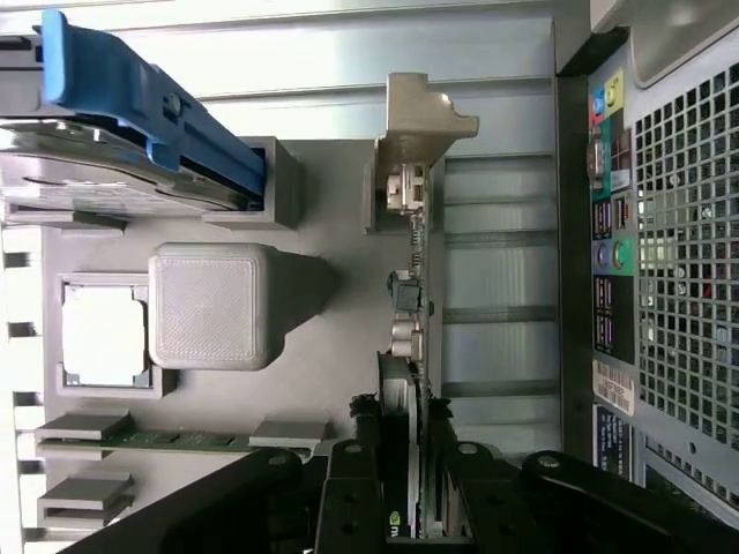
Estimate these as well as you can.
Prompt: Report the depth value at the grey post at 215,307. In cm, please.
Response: 10.0 cm.

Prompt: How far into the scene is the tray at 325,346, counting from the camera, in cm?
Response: 24.1 cm.

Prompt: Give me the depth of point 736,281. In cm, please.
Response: 12.8 cm.

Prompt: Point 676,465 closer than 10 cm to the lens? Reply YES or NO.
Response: NO.

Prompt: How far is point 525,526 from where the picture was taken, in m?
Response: 0.075 m.

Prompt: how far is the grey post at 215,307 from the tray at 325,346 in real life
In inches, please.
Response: 5.7 in.

